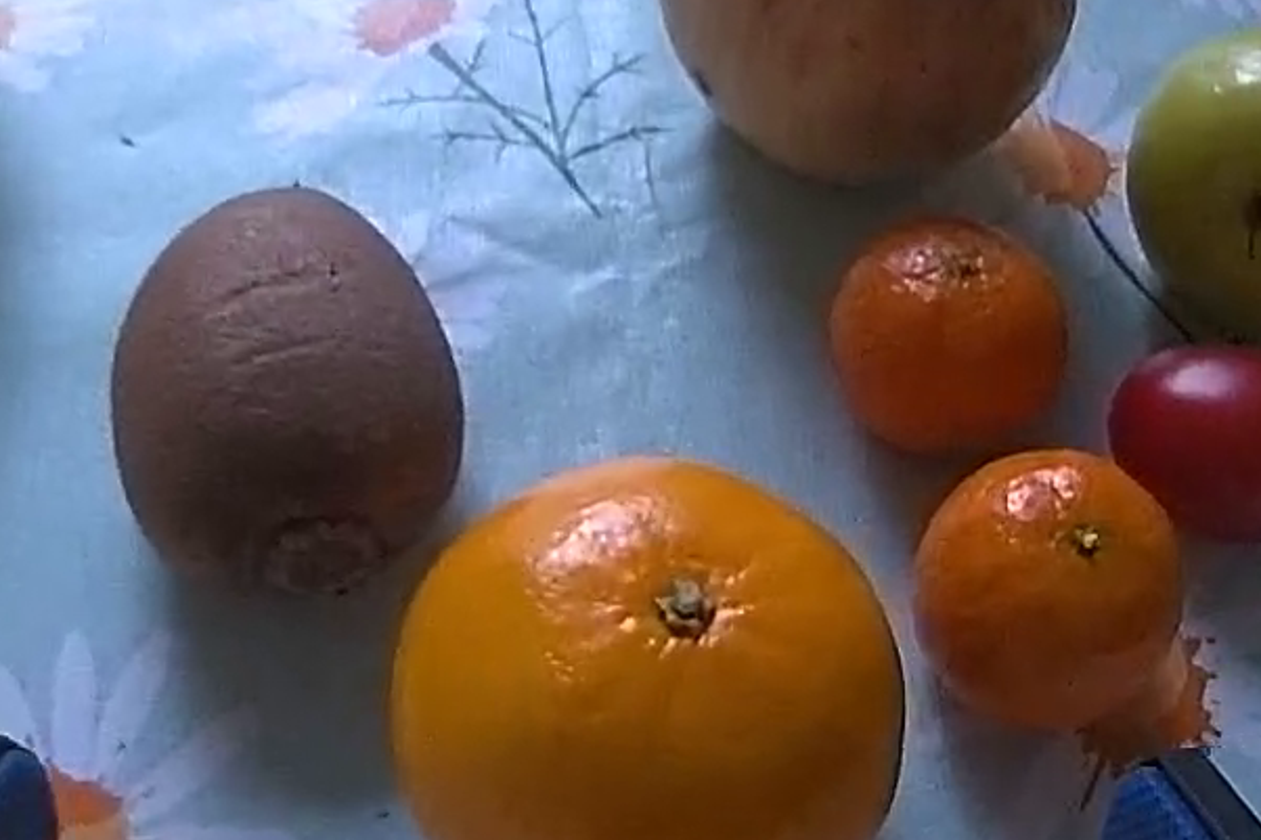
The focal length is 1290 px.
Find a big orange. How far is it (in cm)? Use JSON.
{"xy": [648, 709], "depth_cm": 12.3}
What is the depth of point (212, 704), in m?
0.171
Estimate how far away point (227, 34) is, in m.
0.250
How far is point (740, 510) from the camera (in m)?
0.139
